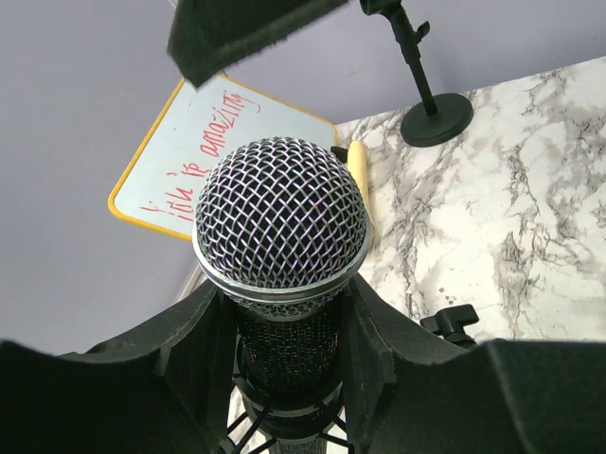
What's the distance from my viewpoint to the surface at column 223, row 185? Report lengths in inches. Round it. Approx. 4 in.
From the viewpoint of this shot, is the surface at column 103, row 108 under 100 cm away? Yes.
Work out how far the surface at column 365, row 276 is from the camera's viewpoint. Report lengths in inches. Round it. Approx. 19 in.
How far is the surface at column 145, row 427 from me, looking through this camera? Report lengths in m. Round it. Approx. 0.06 m.
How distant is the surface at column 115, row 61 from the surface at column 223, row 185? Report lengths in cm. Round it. Approx. 63 cm.
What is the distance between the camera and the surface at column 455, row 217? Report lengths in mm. Approx. 465 mm.
